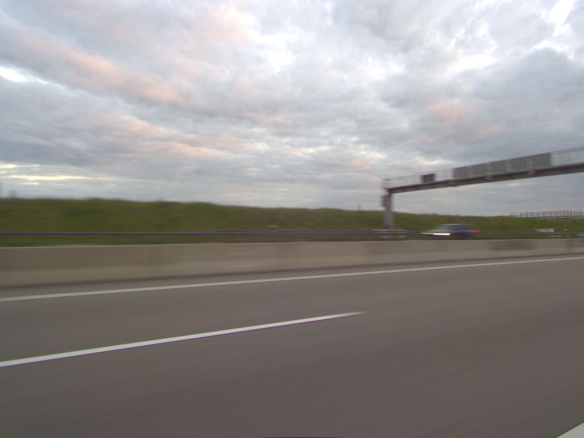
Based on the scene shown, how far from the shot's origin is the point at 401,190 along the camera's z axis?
4027 centimetres

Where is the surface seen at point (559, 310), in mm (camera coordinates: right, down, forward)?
(4831, 1593, 6308)

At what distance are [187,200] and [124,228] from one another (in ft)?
23.9

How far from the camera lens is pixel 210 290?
7662mm

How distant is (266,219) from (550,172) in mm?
24164

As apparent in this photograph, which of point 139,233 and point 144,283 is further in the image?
point 139,233

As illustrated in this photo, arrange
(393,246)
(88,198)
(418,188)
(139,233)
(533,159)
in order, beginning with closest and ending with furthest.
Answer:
(393,246)
(139,233)
(533,159)
(88,198)
(418,188)

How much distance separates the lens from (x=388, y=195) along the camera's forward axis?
137 ft

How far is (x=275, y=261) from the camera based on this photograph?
1068cm

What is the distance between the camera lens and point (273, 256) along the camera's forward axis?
35.1ft

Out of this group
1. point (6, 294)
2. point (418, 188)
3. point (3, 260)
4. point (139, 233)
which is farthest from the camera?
point (418, 188)

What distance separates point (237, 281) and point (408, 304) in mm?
4155

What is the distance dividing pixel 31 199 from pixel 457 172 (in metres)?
37.3

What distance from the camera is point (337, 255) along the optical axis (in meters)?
11.8

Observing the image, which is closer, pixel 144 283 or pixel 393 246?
pixel 144 283

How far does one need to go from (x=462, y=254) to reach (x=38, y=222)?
28307 millimetres

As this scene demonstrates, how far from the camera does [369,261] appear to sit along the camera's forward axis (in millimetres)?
12332

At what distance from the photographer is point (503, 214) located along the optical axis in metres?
60.8

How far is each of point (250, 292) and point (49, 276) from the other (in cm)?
440

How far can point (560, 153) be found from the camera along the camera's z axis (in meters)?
25.7

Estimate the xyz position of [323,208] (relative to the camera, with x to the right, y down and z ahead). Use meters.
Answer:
(3.82, -1.16, 43.65)

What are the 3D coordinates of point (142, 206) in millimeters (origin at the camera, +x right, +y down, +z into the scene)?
(-13214, -1077, 32273)

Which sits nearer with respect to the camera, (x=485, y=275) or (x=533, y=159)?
(x=485, y=275)
